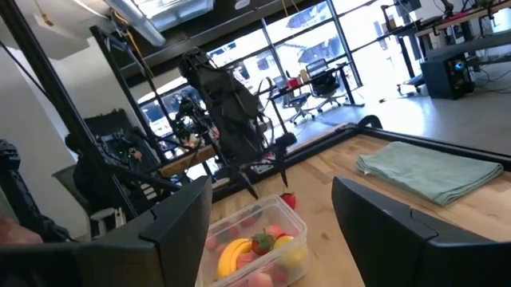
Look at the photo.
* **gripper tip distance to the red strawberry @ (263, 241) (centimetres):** 33.5
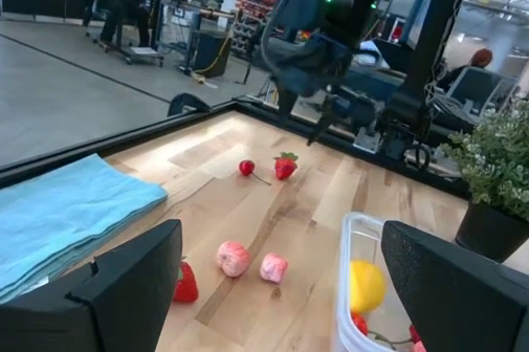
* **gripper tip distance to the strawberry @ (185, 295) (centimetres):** 19.8
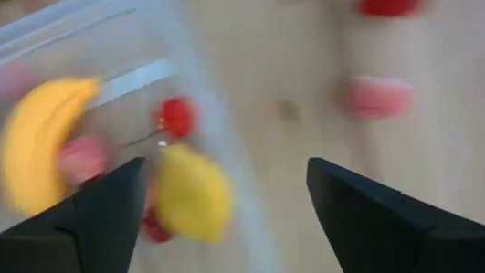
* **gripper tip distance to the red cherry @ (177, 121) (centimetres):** 8.1
